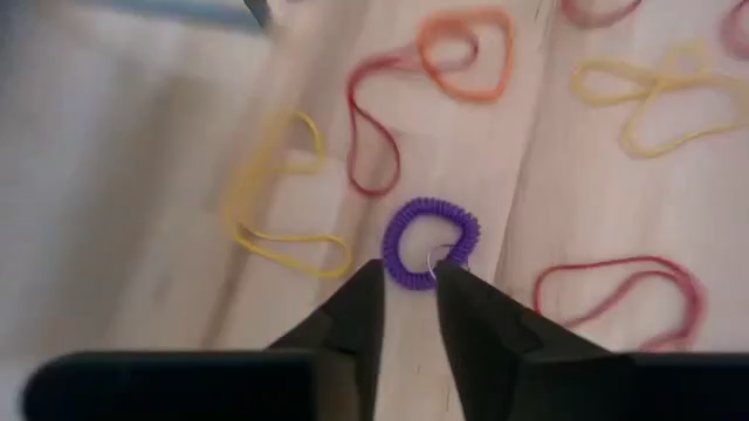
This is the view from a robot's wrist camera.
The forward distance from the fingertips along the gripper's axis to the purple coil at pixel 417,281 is 8.6 centimetres.
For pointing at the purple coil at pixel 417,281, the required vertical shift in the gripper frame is down.
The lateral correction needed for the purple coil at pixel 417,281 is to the right.
